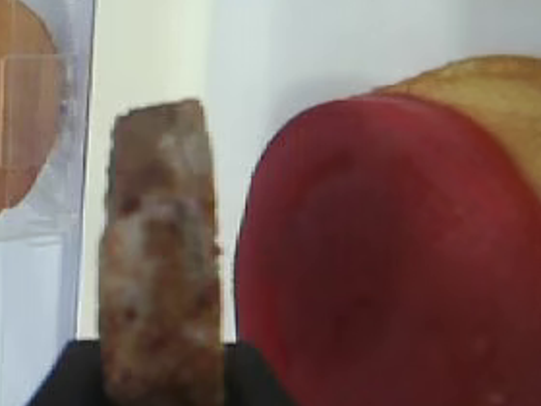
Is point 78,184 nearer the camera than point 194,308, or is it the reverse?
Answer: Point 194,308.
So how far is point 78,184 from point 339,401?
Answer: About 17.5 cm.
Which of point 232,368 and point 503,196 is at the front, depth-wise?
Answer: Point 232,368.
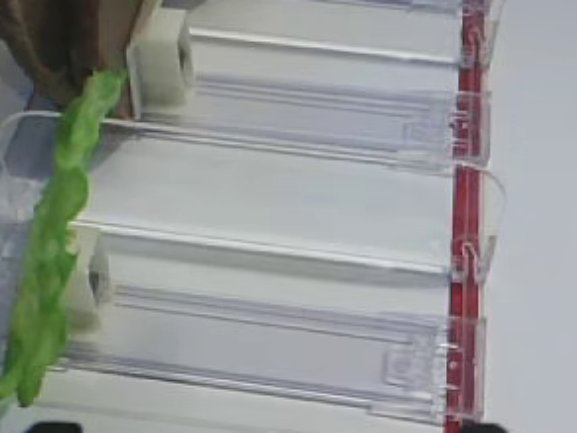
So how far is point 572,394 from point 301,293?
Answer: About 10.1 cm.
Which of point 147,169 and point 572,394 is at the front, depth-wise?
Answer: Point 572,394.
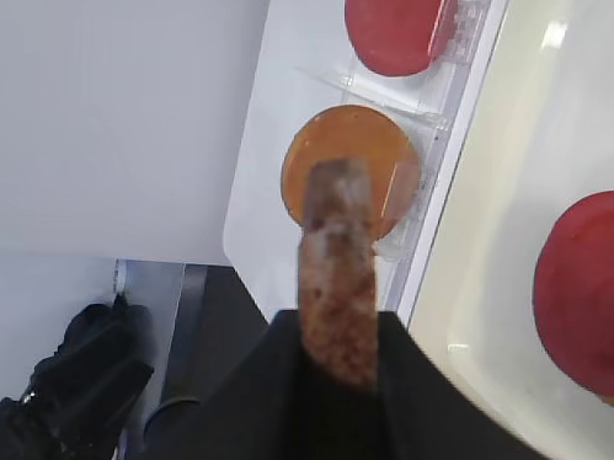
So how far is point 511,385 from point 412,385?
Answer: About 26.4 cm.
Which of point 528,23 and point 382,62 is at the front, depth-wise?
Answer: Point 528,23.
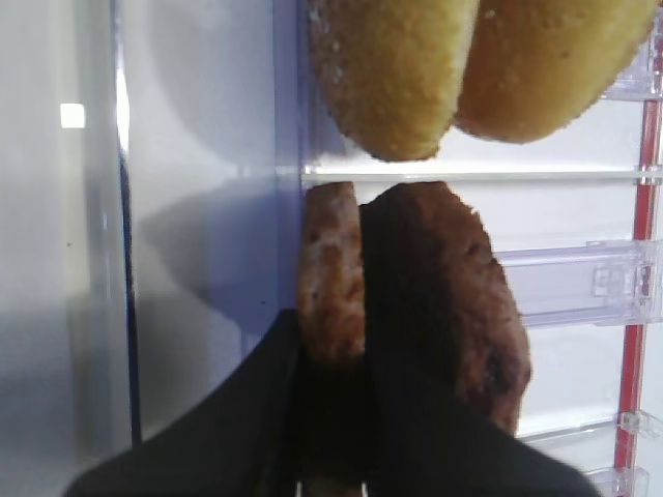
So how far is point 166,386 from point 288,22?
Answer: About 13.7 cm.
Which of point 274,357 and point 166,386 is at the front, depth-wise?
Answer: Point 274,357.
